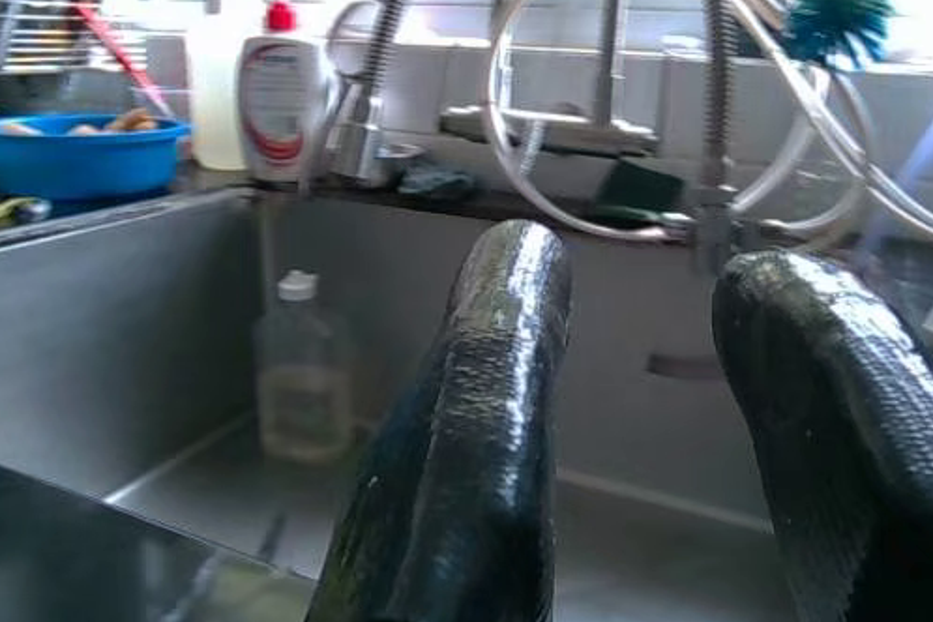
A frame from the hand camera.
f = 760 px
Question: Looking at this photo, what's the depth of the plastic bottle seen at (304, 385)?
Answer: 63.5 centimeters

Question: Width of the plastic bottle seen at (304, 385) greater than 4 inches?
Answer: no

